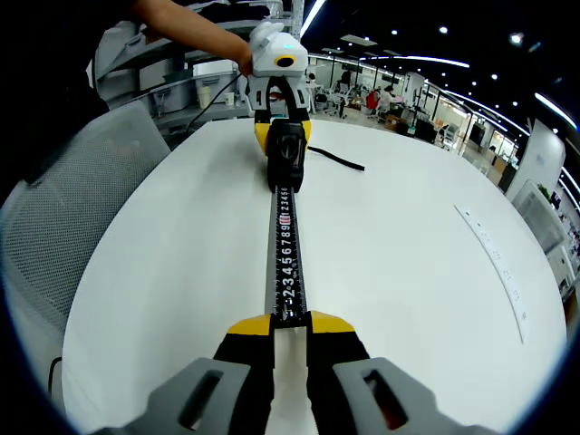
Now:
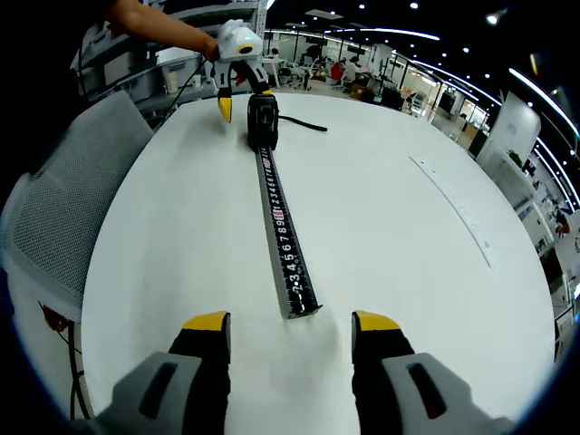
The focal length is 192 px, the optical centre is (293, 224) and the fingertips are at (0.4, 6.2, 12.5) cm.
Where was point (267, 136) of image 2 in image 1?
[290, 174]
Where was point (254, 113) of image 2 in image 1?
[274, 143]
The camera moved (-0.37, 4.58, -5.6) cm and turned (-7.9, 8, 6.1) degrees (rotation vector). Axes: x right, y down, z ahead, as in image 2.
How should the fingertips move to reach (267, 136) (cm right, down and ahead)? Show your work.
Same point in image 1: (290, 174)
Lens distortion: too large to triangulate
Estimated depth: about 27.2 cm
Right of the camera: about -4.0 cm
Down from the camera: about -13.5 cm
Offset = (right, down, depth) - fingertips = (-4.0, -13.5, 27.2) - (0.4, 6.2, 12.5) = (-4.4, -19.7, 14.7) cm
If I closed now, would that point be between the fingertips? no
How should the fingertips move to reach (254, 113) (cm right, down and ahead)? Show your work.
Same point in image 1: (274, 143)
Lens distortion: too large to triangulate
Estimated depth: about 25.3 cm
Right of the camera: about -6.0 cm
Down from the camera: about -16.8 cm
Offset = (right, down, depth) - fingertips = (-6.0, -16.8, 25.3) - (0.4, 6.2, 12.5) = (-6.4, -23.0, 12.8) cm
If I closed now, would that point be between the fingertips? no
